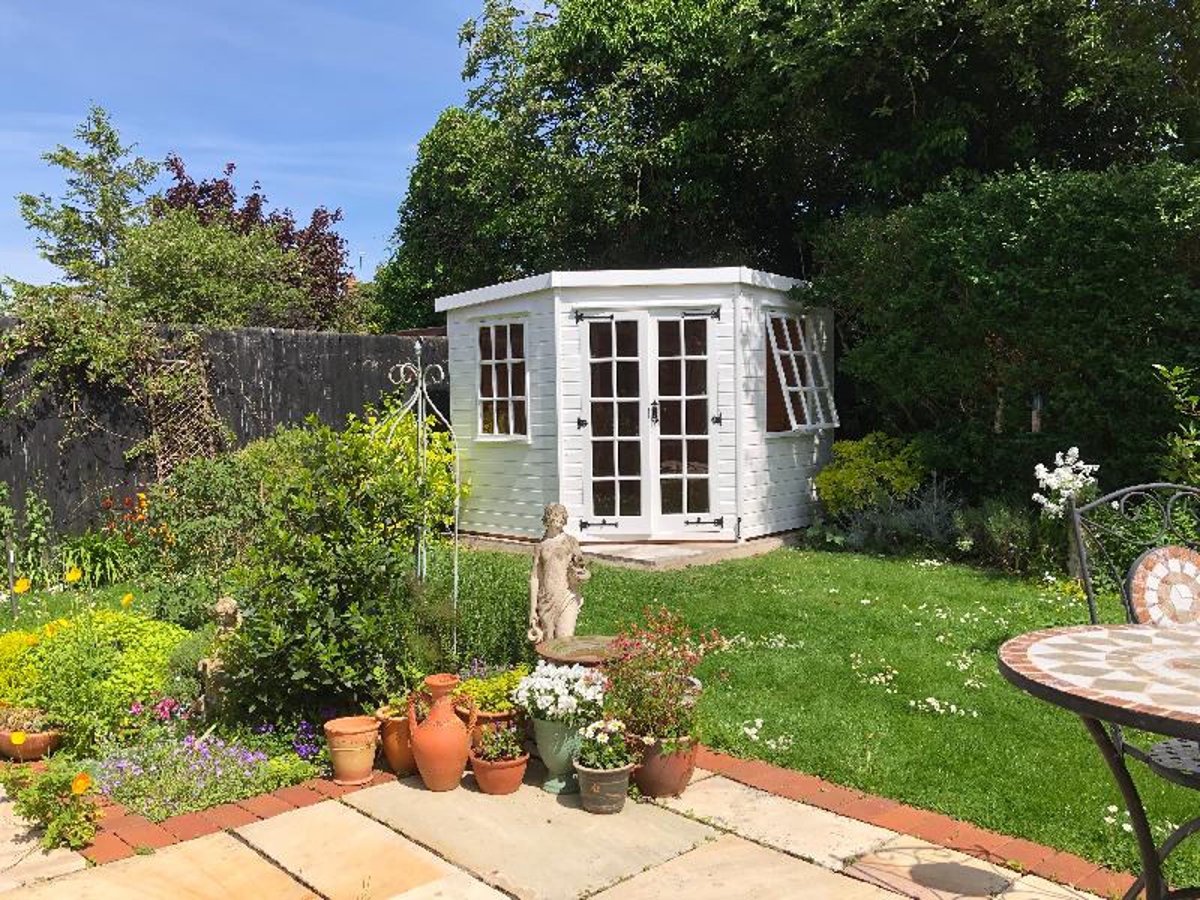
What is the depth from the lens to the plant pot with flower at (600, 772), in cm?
370.5
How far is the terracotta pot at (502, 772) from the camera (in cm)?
389.6
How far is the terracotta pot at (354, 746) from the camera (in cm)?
405.1
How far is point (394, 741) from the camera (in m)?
4.164
